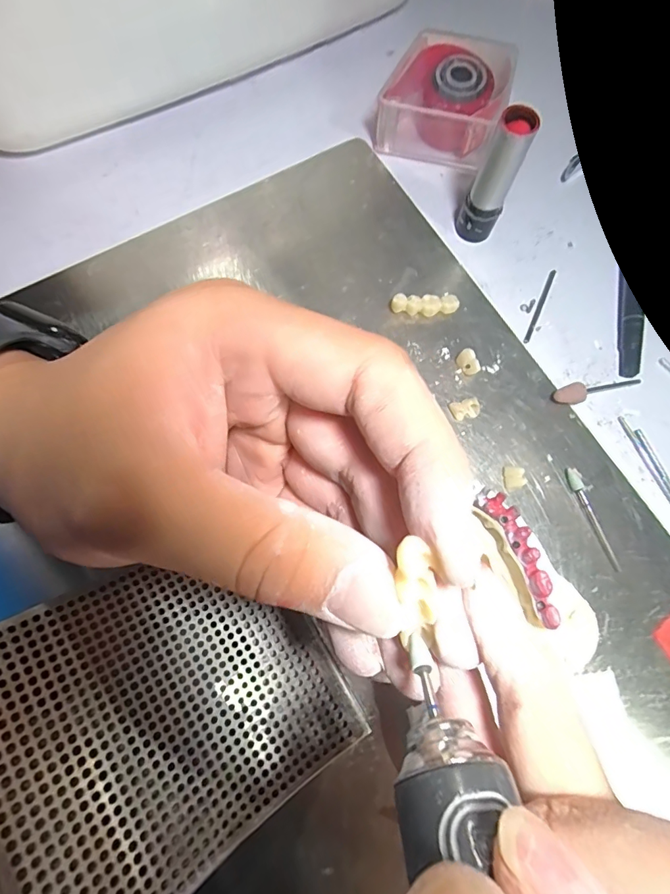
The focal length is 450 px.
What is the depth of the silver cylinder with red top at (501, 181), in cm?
20.6
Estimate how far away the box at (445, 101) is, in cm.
23.6
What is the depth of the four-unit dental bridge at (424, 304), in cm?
21.6
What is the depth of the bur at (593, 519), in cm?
19.4
